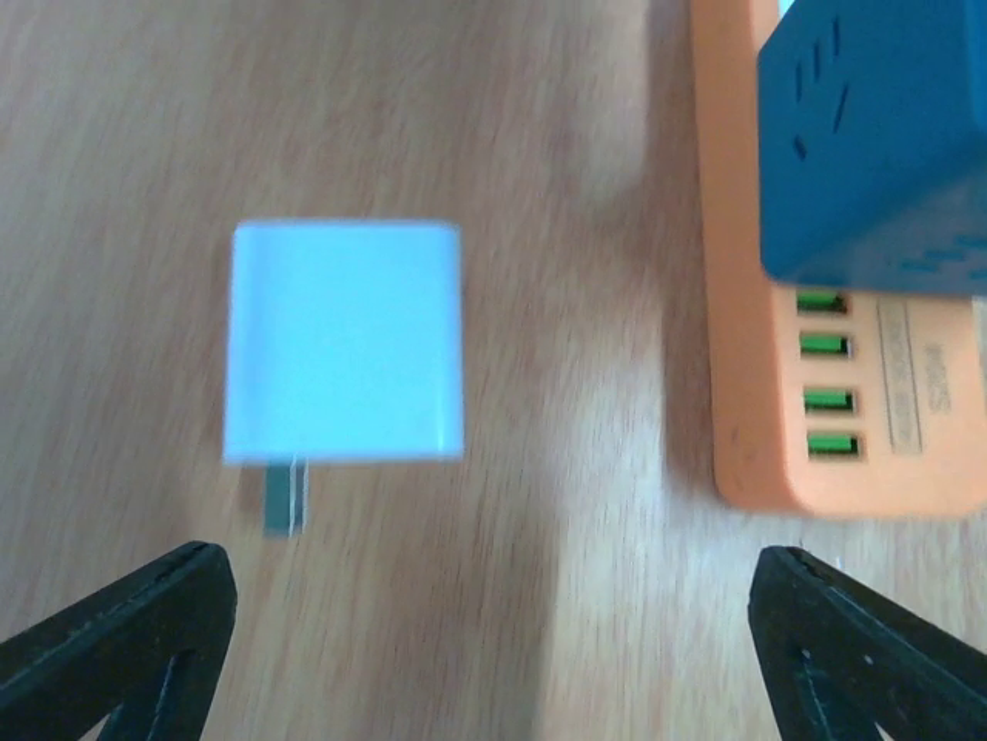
A stop to keep the orange power strip at pixel column 848, row 394 from being shoved away by the gripper should go on which side of the orange power strip at pixel column 848, row 394, right or left, in the camera's view?
[A] right [B] left
[A]
If the image is split into two equal columns numbered 0 and 1 from the right, which holds the orange power strip at pixel column 848, row 394, column 0 or column 1?
[A] column 1 [B] column 0
[B]
